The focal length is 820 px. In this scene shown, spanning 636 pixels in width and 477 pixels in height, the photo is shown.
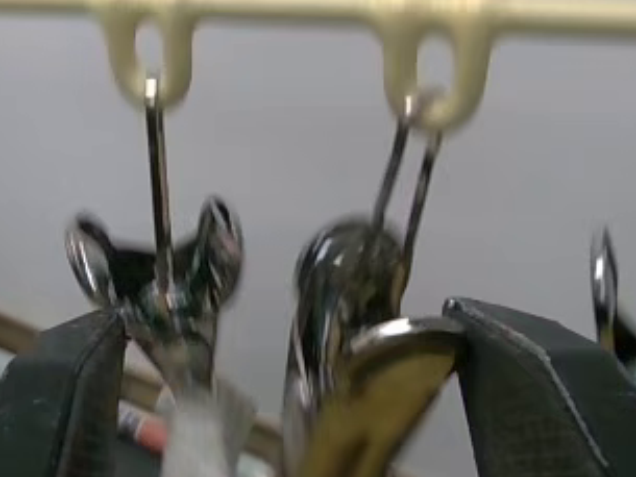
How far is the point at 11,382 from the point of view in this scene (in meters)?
0.076

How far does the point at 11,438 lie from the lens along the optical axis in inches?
2.69

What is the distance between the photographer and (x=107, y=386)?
86 millimetres

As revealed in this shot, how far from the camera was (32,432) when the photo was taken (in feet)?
0.227
